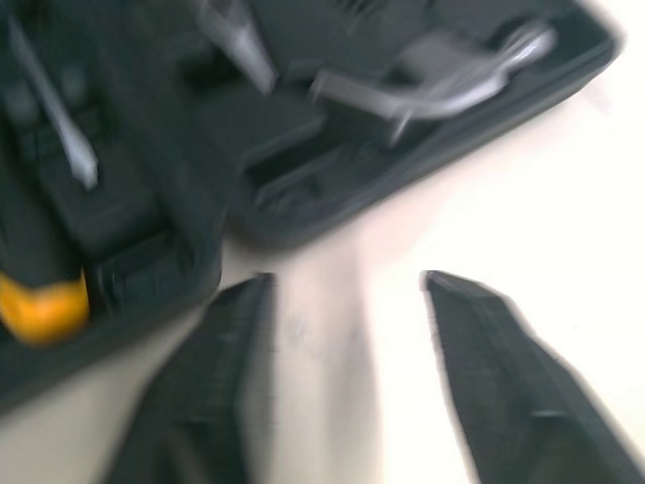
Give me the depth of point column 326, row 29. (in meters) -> 0.151 m
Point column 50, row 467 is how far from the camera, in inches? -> 4.2 in
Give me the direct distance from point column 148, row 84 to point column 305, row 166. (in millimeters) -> 60 mm
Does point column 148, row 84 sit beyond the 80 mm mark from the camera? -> yes
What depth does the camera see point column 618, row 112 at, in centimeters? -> 17.6 cm
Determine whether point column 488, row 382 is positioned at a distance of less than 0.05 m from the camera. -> no
